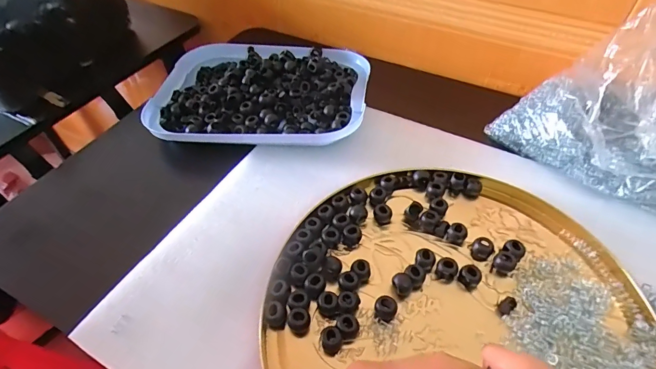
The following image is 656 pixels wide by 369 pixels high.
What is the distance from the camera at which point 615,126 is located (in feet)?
1.116

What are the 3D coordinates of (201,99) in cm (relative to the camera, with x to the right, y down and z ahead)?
(-14.9, -10.0, 45.0)

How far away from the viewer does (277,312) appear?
0.296 meters

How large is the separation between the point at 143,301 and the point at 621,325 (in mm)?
380

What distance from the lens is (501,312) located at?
305mm

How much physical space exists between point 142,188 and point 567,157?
47.2 centimetres

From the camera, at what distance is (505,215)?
1.205ft

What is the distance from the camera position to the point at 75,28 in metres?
0.462

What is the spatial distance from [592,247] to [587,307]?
2.50 inches

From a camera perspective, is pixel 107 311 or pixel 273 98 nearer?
pixel 107 311

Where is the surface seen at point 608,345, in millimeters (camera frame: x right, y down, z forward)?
(207, 119, 283)

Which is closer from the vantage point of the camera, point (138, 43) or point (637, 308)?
point (637, 308)

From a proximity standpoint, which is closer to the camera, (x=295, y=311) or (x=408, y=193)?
(x=295, y=311)

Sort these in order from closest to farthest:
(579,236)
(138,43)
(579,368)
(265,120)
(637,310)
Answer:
1. (579,368)
2. (637,310)
3. (579,236)
4. (265,120)
5. (138,43)

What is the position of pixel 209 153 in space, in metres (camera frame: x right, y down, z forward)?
(-0.155, -0.041, 0.502)

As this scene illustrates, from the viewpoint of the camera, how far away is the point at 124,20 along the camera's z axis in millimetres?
555

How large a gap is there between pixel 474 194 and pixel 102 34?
0.513 m

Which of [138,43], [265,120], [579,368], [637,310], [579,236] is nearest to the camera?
[579,368]

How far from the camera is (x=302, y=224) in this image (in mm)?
349

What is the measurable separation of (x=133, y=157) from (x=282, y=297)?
24.8 centimetres

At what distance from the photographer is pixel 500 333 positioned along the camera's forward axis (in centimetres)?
29.4

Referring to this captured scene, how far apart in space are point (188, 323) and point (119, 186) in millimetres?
208

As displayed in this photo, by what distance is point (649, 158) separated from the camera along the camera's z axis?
0.333 metres
